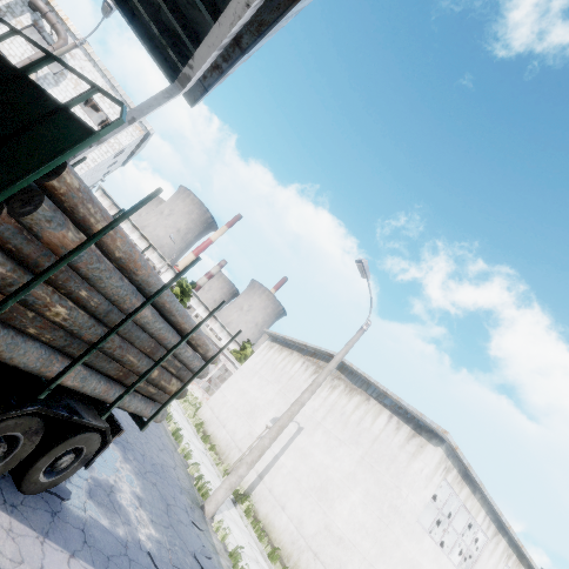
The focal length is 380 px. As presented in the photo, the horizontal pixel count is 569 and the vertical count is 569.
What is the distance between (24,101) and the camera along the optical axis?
3.69 meters

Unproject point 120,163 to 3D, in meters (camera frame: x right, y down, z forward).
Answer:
(-17.59, -13.08, 39.94)

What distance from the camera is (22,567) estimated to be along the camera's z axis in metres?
5.29

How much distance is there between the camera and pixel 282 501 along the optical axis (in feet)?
61.1

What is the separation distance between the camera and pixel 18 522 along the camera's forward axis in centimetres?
587

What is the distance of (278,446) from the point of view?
21.3 m

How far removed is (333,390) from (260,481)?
591cm

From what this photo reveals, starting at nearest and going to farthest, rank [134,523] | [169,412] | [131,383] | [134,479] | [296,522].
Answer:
1. [131,383]
2. [134,523]
3. [134,479]
4. [296,522]
5. [169,412]

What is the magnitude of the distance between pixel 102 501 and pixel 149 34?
11330 millimetres

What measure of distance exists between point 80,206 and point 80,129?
717 millimetres

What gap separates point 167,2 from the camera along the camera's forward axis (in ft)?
26.4

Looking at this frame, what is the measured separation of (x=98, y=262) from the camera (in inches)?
168

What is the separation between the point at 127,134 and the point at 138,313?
2481cm

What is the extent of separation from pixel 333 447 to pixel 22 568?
15.6m

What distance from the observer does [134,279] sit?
4875 millimetres

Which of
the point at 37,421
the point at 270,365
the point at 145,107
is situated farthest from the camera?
the point at 270,365

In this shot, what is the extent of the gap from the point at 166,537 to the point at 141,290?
24.0ft

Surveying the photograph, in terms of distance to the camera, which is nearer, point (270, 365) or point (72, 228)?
point (72, 228)

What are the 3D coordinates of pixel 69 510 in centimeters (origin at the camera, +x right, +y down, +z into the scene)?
(-377, 394, 713)

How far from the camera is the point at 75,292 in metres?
4.48

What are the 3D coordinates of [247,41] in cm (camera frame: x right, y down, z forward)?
(-73, -485, 711)

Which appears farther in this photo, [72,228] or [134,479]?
[134,479]

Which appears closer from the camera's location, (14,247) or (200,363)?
(14,247)
